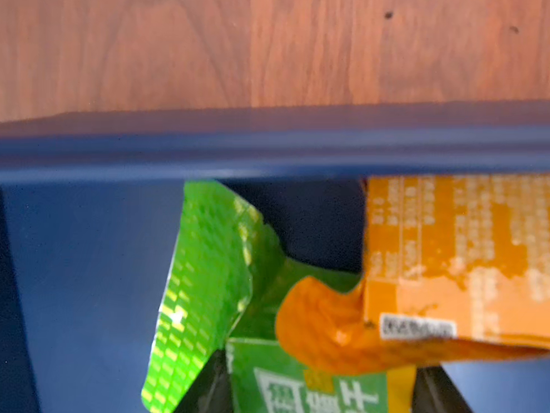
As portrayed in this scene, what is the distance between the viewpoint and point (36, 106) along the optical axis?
10.5 centimetres

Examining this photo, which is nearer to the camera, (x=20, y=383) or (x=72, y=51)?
(x=72, y=51)

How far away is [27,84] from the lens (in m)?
0.103

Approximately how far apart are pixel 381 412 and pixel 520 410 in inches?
2.31

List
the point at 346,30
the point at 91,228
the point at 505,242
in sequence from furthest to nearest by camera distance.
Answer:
the point at 91,228, the point at 346,30, the point at 505,242

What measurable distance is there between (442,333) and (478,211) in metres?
0.023

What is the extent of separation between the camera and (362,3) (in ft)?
0.280

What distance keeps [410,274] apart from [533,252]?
23 millimetres

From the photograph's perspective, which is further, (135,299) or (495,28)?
(135,299)

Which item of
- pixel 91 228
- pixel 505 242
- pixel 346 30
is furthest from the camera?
pixel 91 228

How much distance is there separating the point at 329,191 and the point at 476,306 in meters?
0.045

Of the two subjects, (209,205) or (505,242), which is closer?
(505,242)

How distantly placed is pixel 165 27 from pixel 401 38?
0.059 m

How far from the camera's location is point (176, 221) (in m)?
0.107

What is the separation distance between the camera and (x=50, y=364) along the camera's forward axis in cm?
12.5

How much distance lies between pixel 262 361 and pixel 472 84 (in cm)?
7.8

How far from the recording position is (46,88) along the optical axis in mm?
103

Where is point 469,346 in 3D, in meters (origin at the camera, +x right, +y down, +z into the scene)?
(0.035, 0.023, 0.065)

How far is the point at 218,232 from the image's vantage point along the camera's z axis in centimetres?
9.5

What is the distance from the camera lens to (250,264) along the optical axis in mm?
93

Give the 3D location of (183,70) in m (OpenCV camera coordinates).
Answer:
(-0.023, -0.032, 0.097)

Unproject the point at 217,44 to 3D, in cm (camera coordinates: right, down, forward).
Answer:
(-1.4, -3.8, 9.3)

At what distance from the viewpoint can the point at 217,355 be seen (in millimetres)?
87
